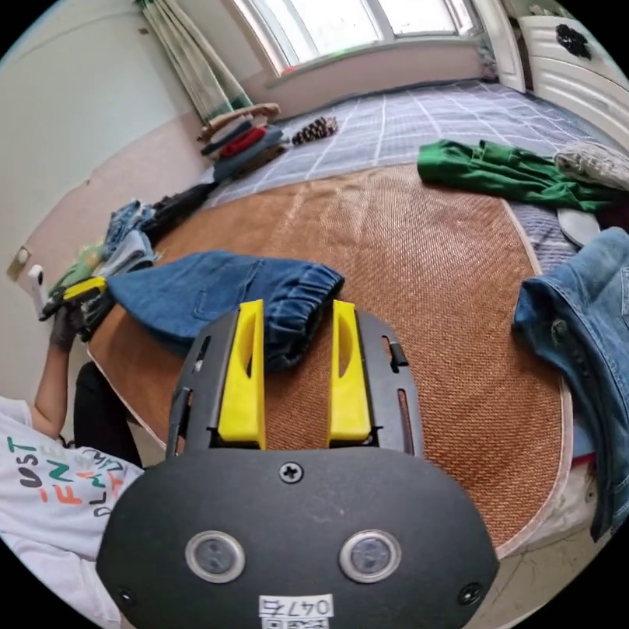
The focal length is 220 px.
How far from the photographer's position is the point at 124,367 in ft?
1.889

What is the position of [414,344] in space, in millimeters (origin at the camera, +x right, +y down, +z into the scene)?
(153, 47, 315)

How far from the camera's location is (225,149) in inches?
39.80

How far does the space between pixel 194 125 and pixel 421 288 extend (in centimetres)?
355.3

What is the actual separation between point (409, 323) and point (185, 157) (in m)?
3.208

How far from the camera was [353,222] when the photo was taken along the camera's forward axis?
538 millimetres

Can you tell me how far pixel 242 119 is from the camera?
934 millimetres

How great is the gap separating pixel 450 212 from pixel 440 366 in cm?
36.5

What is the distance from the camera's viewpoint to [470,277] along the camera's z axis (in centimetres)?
33.0

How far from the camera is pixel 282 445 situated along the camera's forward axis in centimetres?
29.6

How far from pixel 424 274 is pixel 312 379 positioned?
0.275m

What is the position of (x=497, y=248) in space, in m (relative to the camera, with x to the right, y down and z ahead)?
(0.362, -0.127, 0.332)

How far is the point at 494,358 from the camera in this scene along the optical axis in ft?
0.840

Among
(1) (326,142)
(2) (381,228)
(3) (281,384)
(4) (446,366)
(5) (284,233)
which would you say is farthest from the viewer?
(1) (326,142)

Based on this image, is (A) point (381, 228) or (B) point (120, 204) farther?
(B) point (120, 204)

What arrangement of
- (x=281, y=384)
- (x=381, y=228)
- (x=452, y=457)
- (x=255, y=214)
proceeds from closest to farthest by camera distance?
(x=452, y=457) → (x=281, y=384) → (x=381, y=228) → (x=255, y=214)

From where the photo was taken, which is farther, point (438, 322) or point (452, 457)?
point (438, 322)

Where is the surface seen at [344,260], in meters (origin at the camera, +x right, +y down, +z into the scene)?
(0.066, -0.121, 0.475)

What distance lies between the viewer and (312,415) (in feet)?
1.020

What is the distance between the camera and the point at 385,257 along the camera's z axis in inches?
16.98

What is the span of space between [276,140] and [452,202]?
3.899ft

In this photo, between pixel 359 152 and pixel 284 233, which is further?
pixel 359 152

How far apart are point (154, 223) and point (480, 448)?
67.00 inches
